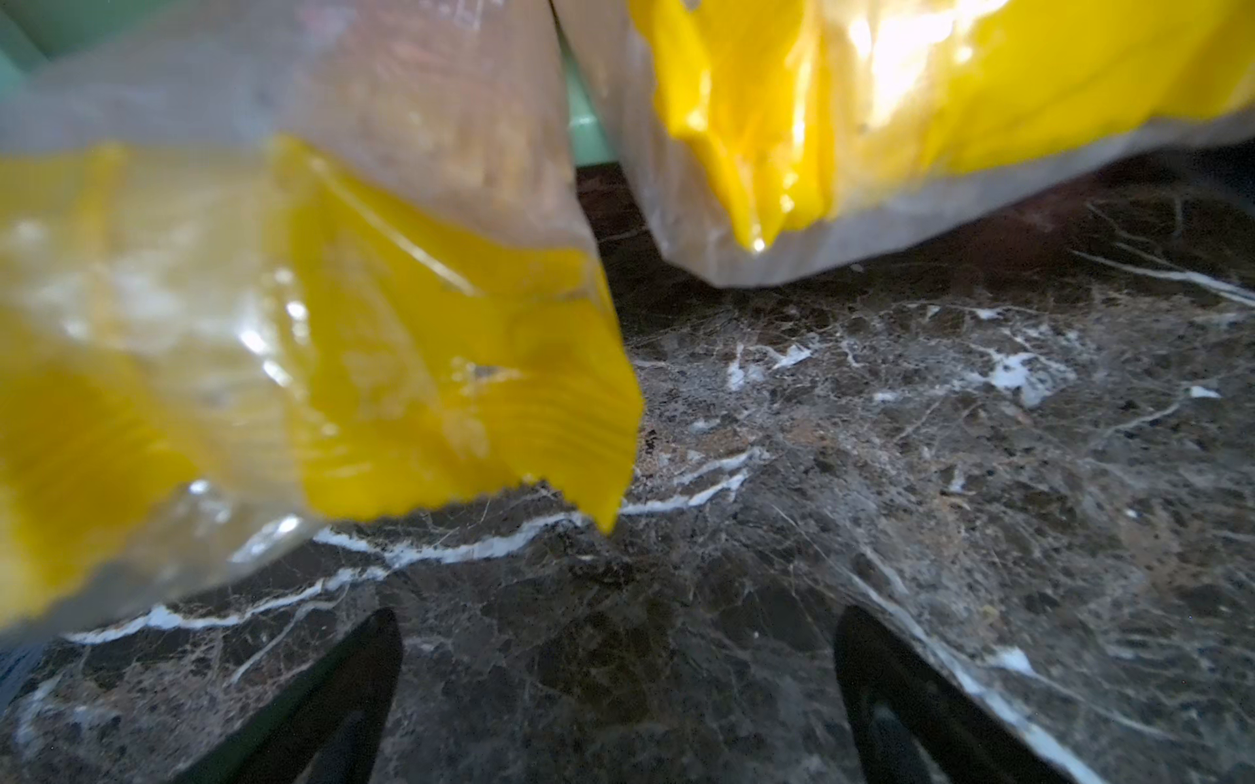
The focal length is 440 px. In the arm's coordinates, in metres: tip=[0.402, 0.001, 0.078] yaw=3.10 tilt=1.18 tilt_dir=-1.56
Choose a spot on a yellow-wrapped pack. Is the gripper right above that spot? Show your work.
Yellow-wrapped pack: pixel (817, 129)
Spot straight below the gripper: (638, 685)
Error right in the picture ≈ 0.034 m
Error up in the picture ≈ 0.027 m
Picture right, in the arm's axes = (cos(yaw), sin(yaw)) = (cos(3.10), sin(3.10)) = (-0.999, 0.042)
Picture up, in the arm's axes = (-sin(yaw), cos(yaw)) = (-0.042, -0.999)
Move = error right × picture right + error up × picture up = 0.034 × (-0.999, 0.042) + 0.027 × (-0.042, -0.999) = (-0.035, -0.026) m
Target = tip + move = (0.402, 0.001) + (-0.035, -0.026) = (0.367, -0.025) m
Length of the move = √((-0.035)² + (-0.026)²) = 0.044 m
Lined up (within 0.02 m)? 0.044 ≥ 0.02, so no
